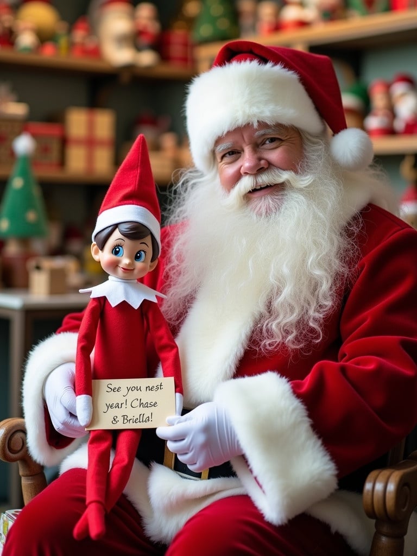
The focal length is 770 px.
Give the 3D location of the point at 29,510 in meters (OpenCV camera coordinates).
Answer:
(-0.30, 0.39, 1.30)

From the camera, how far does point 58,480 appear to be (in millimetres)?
1405

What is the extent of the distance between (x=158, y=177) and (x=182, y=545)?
2303mm

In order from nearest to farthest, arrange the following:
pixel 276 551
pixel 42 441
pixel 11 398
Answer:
pixel 276 551 → pixel 42 441 → pixel 11 398

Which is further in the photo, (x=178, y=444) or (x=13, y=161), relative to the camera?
(x=13, y=161)

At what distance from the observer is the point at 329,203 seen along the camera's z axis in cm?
148

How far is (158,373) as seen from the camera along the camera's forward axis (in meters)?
1.43

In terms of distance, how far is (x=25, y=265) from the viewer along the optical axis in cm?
274

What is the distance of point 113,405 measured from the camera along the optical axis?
129cm

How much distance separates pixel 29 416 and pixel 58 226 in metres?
1.90

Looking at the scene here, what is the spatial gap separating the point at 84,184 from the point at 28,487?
2.15 meters

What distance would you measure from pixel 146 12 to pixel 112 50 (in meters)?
0.23

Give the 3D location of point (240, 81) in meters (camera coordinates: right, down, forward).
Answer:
(0.06, -0.39, 1.52)

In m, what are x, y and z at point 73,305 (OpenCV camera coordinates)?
(-0.44, 0.09, 2.51)

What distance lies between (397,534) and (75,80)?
2715 mm

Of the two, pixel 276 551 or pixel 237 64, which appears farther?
pixel 237 64

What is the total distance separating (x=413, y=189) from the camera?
2.64 m

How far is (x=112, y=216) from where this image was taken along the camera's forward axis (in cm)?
132

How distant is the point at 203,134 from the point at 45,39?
1848 millimetres

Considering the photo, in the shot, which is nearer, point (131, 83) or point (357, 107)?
point (357, 107)

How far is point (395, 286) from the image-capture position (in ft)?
4.45

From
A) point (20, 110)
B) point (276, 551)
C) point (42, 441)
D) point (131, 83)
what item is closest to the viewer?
point (276, 551)

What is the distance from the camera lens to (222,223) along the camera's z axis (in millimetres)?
1554
